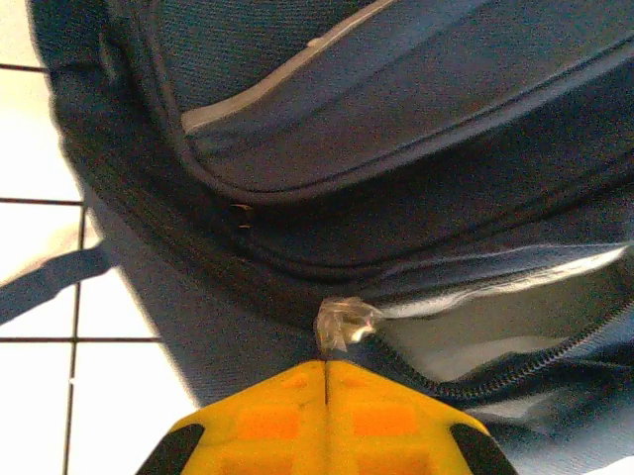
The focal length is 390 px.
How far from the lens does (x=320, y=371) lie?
84mm

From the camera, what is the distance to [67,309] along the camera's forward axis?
0.284 metres

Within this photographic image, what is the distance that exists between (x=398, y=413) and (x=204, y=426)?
0.034m

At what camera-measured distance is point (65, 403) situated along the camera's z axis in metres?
0.279

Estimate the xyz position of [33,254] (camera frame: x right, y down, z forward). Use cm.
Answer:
(-20.6, 1.1, 28.3)

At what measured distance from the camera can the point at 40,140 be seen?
289mm

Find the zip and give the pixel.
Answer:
(517, 371)

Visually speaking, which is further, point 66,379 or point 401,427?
point 66,379

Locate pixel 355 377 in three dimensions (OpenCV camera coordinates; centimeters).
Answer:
(0.8, 2.9, 8.1)

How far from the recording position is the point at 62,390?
0.280 m

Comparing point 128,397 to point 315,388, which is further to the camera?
point 128,397

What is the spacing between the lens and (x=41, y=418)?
276mm

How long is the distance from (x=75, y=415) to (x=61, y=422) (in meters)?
0.010

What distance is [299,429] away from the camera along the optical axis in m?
0.068

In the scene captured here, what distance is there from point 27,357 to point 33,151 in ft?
0.493

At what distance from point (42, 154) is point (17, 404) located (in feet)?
0.592

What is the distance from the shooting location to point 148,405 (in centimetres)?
28.7
